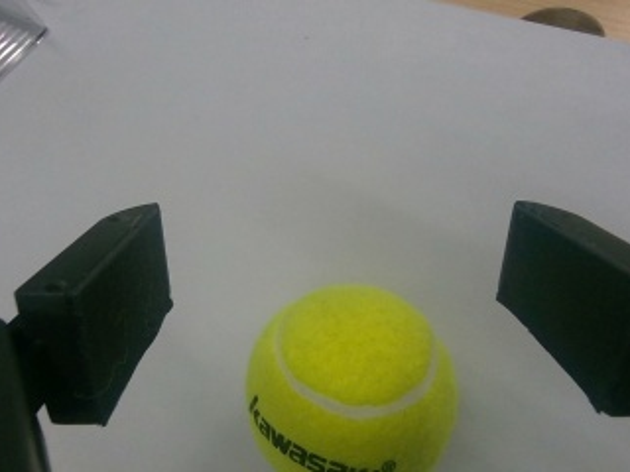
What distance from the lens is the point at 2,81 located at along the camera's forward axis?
30.5cm

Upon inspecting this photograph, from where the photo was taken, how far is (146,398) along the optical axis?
0.185 m

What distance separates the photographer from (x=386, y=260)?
0.193m

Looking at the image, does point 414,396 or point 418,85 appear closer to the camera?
point 414,396

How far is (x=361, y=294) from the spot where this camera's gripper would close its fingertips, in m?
0.024

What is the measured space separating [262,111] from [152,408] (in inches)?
6.47

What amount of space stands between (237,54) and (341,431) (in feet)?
0.775

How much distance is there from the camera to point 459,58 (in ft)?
0.769

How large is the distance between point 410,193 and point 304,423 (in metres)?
0.125

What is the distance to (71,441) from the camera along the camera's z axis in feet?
0.597

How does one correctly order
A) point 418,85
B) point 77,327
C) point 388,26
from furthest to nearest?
point 388,26 > point 418,85 > point 77,327

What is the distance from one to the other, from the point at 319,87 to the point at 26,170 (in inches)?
7.45

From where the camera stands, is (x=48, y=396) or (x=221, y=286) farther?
(x=221, y=286)

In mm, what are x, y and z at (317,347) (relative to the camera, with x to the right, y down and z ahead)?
(1, 31, 118)

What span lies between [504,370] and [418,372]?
0.220 ft

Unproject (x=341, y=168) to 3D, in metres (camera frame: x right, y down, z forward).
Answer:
(0.013, -0.035, 0.218)

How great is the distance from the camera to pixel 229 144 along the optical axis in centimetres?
23.8

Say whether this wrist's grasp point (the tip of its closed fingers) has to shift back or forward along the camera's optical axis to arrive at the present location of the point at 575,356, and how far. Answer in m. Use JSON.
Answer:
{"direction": "back", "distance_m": 0.030}

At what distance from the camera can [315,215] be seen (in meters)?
0.209

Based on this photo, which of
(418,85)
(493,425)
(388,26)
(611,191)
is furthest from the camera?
(388,26)

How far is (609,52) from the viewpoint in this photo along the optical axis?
0.218 m

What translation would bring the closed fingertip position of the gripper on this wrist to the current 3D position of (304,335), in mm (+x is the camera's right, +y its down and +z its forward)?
(-9, 20, 9)

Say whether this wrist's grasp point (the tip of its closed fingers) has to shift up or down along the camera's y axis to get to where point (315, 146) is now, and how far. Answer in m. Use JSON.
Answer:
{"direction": "up", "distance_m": 0.056}

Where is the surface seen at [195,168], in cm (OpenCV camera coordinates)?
(-6.6, -3.8, 23.6)

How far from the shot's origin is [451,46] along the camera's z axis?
238 millimetres

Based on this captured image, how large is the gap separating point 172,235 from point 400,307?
0.445ft

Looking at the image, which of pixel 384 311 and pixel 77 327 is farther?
pixel 384 311
